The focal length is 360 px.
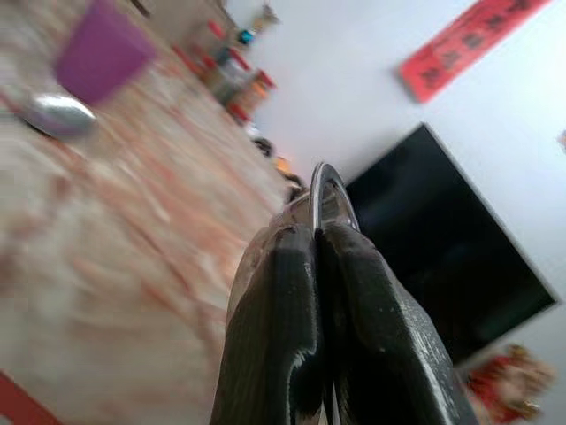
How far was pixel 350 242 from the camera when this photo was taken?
79 mm

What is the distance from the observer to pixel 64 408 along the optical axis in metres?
0.158

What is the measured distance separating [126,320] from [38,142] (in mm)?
153

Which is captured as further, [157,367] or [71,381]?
[157,367]

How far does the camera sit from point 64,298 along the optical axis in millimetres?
193

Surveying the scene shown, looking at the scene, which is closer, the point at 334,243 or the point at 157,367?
the point at 334,243

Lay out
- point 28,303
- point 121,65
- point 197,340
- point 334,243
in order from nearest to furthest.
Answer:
point 334,243
point 28,303
point 197,340
point 121,65

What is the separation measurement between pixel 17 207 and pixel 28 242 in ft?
0.084

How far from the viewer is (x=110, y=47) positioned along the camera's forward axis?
12.76 inches

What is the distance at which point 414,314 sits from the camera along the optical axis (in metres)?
0.062

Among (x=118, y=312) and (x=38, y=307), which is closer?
(x=38, y=307)

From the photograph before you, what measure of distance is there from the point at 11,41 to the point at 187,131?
0.269 m

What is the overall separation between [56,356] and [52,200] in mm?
111

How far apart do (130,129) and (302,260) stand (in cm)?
39.4

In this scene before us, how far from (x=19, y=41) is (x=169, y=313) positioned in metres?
0.300

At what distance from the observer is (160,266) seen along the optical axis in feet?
0.924

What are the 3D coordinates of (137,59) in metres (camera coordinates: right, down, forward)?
(-0.146, -0.153, 0.340)

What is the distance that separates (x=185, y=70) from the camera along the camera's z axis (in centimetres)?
85.4

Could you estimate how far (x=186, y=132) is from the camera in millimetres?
560

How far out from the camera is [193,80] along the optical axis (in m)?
0.851

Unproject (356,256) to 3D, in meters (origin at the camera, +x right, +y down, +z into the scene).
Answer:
(0.014, 0.008, 0.072)

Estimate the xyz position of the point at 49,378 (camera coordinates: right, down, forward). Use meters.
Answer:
(-0.109, 0.073, 0.160)

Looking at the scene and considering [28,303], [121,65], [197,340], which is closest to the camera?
[28,303]
